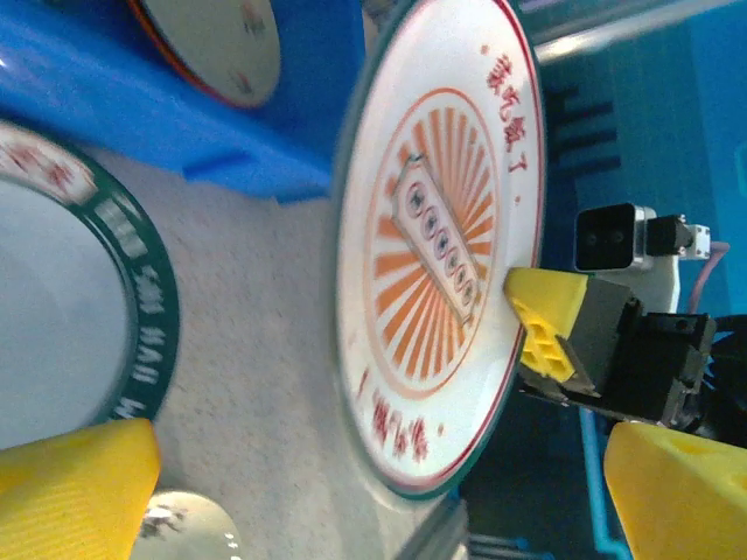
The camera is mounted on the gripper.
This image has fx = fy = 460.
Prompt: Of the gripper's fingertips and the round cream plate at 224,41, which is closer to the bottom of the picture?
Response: the gripper's fingertips

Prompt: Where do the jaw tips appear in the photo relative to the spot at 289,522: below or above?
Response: above

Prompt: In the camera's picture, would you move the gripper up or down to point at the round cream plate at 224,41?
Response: up

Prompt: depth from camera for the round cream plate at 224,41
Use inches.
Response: 13.2 in

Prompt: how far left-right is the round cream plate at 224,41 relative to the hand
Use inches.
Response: 4.6 in left

